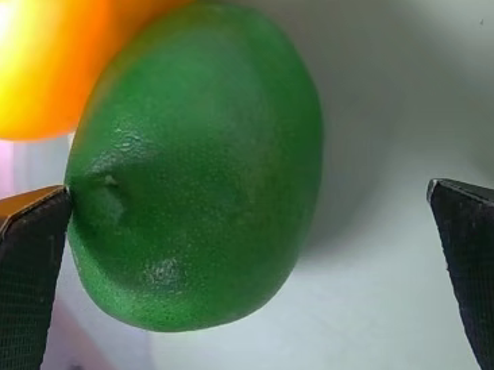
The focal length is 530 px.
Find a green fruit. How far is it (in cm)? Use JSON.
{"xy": [195, 169], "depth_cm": 9.4}
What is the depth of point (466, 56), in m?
0.114
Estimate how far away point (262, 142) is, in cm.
9.5
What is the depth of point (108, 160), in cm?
9.8
